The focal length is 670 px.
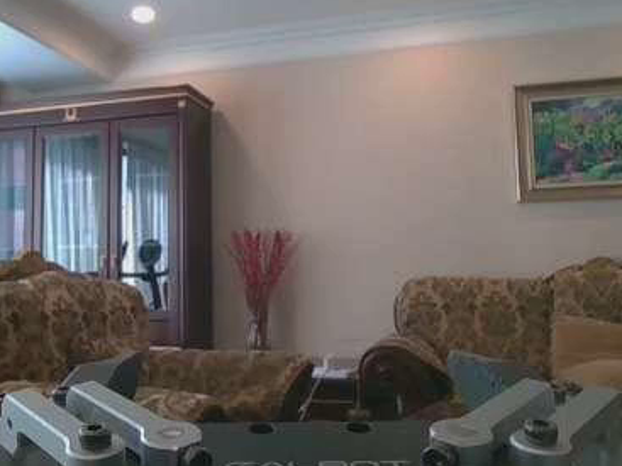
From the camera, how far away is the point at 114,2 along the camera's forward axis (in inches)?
134.79

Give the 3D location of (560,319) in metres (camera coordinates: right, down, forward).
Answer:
(1.139, 0.396, 3.166)

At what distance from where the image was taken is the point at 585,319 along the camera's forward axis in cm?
314.6

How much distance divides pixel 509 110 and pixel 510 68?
0.229 metres

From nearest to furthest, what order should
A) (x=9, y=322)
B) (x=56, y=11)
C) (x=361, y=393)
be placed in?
(x=9, y=322)
(x=361, y=393)
(x=56, y=11)

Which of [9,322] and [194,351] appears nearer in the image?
[9,322]

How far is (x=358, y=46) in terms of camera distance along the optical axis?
3.762 metres

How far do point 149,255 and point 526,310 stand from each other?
1.923 m

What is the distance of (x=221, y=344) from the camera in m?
3.670

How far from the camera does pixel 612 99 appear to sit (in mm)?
3437

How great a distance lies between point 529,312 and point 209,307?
1.705m

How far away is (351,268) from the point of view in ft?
12.088

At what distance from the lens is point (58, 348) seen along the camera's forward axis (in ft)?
6.202

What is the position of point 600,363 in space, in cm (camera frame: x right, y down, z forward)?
(114.3, 51.6, 274.2)

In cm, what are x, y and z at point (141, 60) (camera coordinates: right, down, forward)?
(-105.3, -107.3, 403.6)

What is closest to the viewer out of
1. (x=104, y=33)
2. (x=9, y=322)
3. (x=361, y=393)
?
(x=9, y=322)

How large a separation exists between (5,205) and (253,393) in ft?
7.441

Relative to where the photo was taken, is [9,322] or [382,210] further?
[382,210]

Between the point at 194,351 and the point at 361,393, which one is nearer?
the point at 194,351

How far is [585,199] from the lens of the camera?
136.23 inches

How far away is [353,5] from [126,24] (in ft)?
4.226

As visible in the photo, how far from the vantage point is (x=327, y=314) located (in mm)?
3690

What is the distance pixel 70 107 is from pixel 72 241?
29.62 inches
